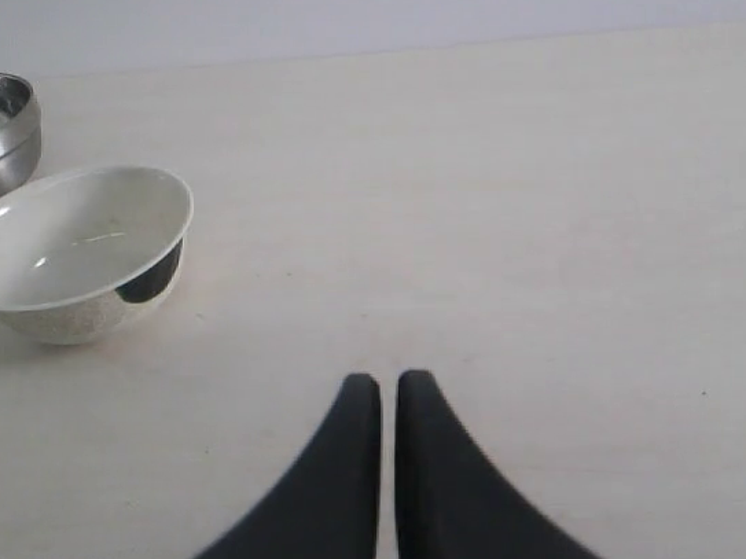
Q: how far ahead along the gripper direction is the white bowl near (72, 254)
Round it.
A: 28 cm
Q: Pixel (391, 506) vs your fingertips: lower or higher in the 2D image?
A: lower
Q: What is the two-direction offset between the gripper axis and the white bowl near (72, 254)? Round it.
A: 19 cm left, then 8 cm down
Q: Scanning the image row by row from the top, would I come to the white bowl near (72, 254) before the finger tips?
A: yes
